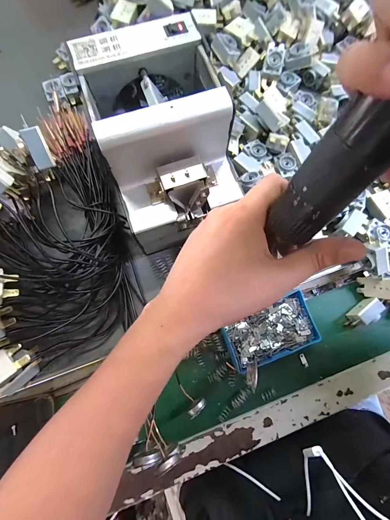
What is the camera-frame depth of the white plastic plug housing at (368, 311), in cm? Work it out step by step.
Edges: (347, 323), (378, 299)
Actual size across the line of sight ~ 5.3 cm
Size in pixels = sqrt((378 - 347)**2 + (323 - 299)**2) = 39 px
Focal length ~ 260 px
Depth = focal length * actual size / size in pixels = 260 * 5.3 / 39 = 35.3 cm
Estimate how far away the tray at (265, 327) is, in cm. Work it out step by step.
Edges: (229, 354), (310, 314)
Actual size across the line of sight ~ 11.8 cm
Size in pixels = sqrt((310 - 229)**2 + (354 - 314)**2) = 90 px
Depth = focal length * actual size / size in pixels = 260 * 11.8 / 90 = 34.1 cm
